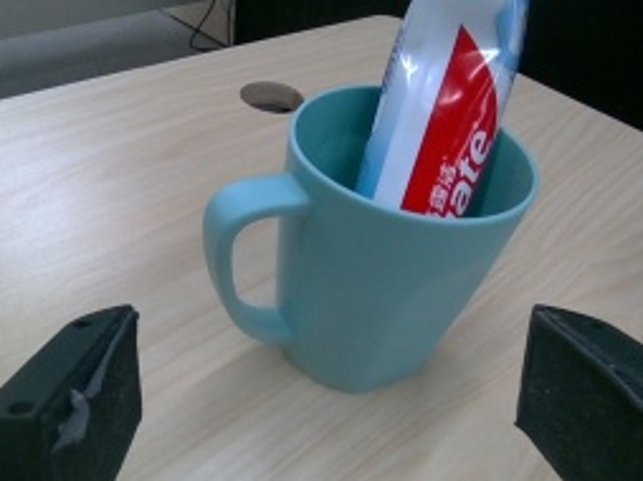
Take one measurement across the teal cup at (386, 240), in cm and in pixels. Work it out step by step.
Physical size ≈ 7.9 cm
Edge pixels: (284, 172), (469, 295)
Size in the image = √((469 − 284)² + (295 − 172)²) = 222 px
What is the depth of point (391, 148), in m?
0.20
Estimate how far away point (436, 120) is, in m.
0.19
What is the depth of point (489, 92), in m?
0.19
